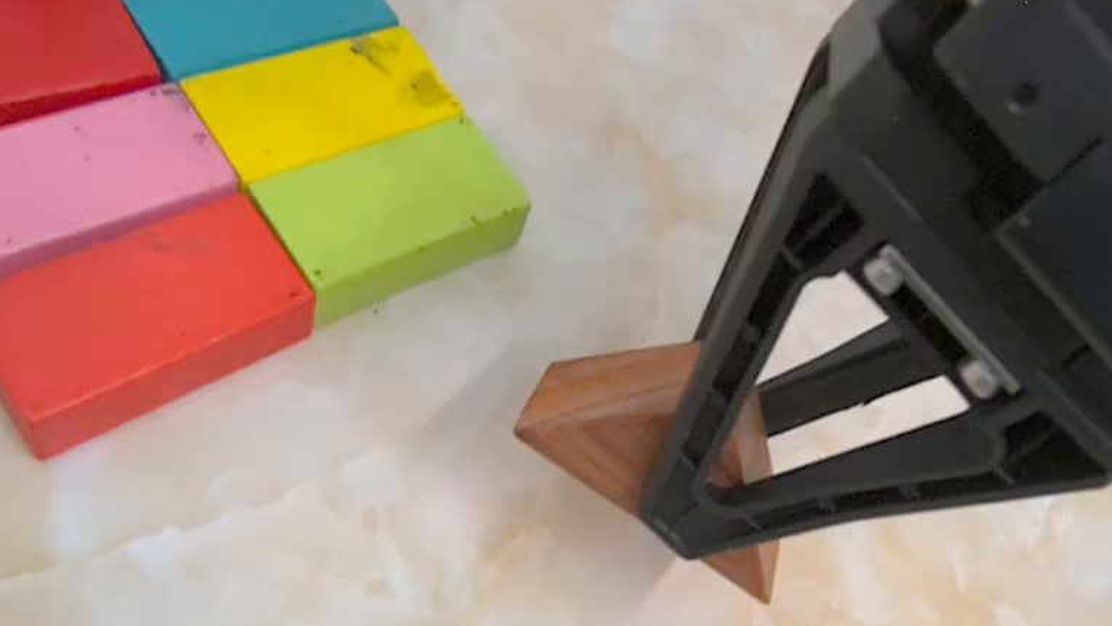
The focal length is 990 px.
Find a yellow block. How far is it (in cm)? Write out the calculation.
Position in the image: (297, 108)
Opposite edges: (212, 134), (431, 64)
Size in the image = √((431 - 212)² + (134 - 64)²) = 230 px
True size ≈ 5.7 cm
Distance from the camera = focal length × true size / size in the image = 990 × 5.7 / 230 = 24.5 cm
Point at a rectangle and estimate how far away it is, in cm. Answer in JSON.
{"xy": [15, 193], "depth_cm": 19.6}
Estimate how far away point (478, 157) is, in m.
0.24
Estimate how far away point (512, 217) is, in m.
0.24
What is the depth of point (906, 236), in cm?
12.5
